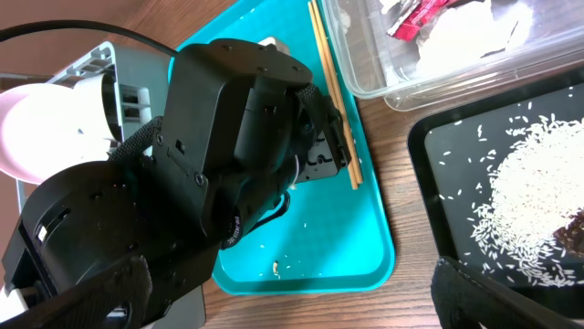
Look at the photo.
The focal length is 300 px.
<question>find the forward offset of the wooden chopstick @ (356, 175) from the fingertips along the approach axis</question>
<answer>9.4 inches</answer>
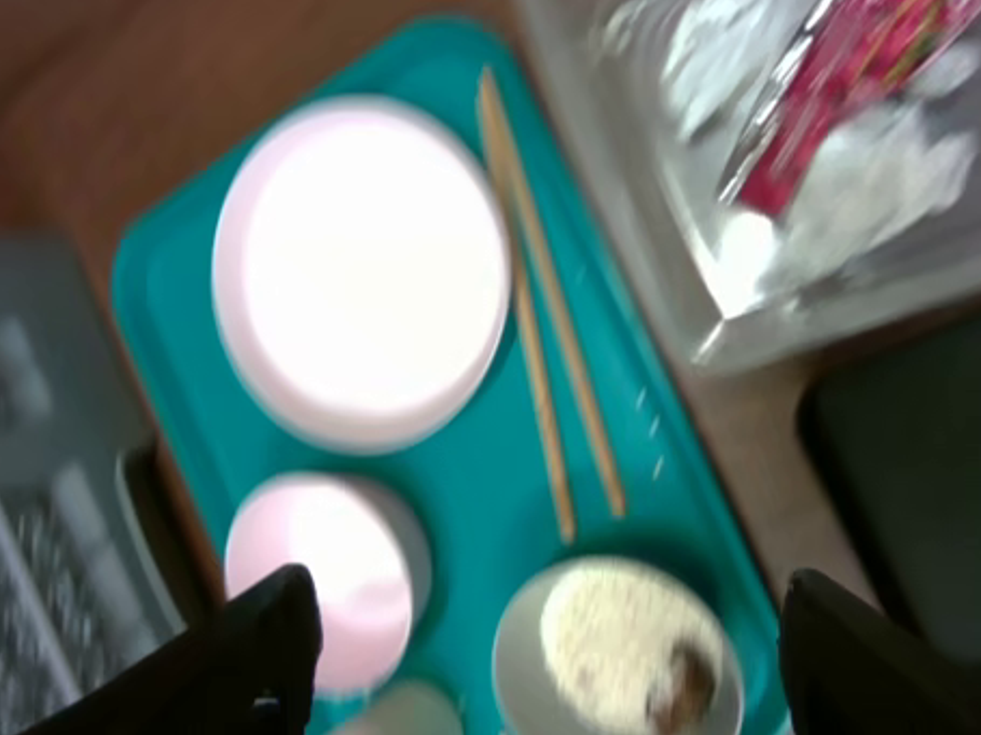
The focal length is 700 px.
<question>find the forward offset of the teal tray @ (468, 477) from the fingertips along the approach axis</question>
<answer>9.9 inches</answer>
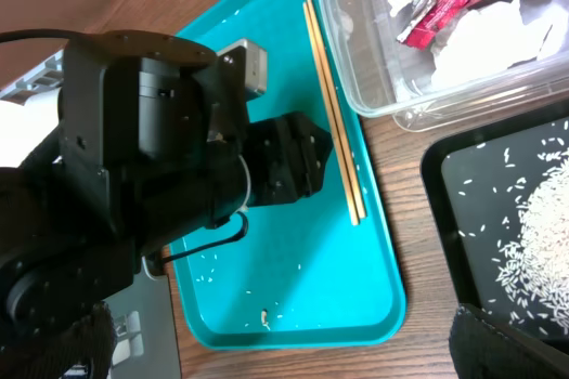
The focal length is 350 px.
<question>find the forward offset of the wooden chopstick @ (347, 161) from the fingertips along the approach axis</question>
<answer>10.5 inches</answer>
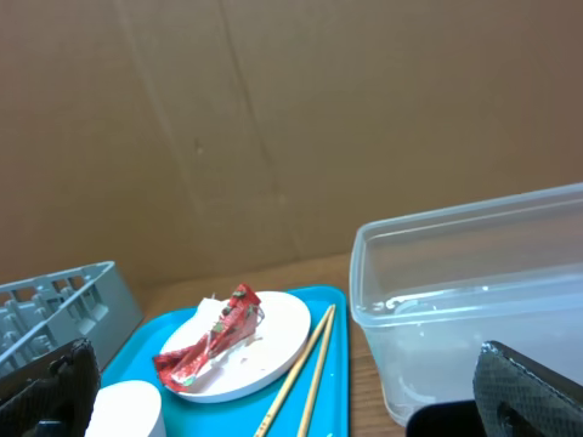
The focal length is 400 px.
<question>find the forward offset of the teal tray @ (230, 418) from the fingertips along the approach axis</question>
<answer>7.3 inches</answer>
